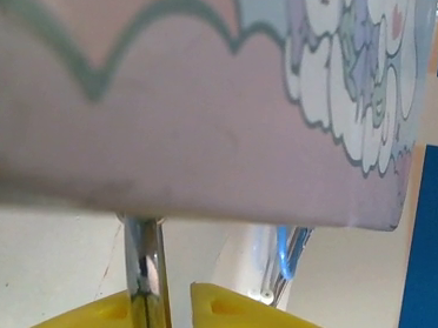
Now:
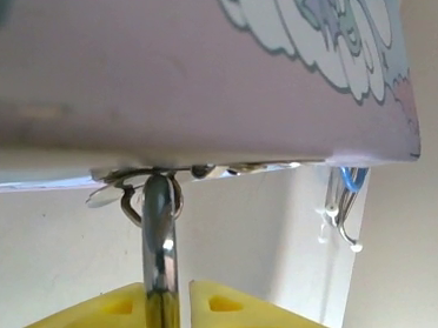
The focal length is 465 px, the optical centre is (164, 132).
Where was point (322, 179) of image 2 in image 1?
[260, 264]
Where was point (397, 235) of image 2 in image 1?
hidden
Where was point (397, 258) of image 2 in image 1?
out of view
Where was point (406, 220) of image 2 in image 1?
[325, 312]
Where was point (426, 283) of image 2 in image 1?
out of view
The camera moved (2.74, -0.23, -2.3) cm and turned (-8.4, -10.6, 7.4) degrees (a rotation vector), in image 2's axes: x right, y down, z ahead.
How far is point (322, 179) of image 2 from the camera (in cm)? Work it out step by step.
Same point in image 1: (260, 264)
Lens distortion: small
Corrected for the turn = (260, 264) rotated by (8.4, 10.6, -7.4) degrees = (363, 179)
Disparity in x = 363 - 322 = 41 px
Pixels from centre = 363 - 164 = 199 px
Depth = (focal length * move right - pixels from centre * move ahead) / disparity = (465 * 2.74 - 199 * (-2.3)) / 41 = (1274.1 - (-457.7)) / 41 = 1731.8 / 41 = 42.2 cm
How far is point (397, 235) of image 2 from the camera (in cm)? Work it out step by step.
Same point in image 1: hidden, so can't triangulate
Estimated depth ~ 60.1 cm
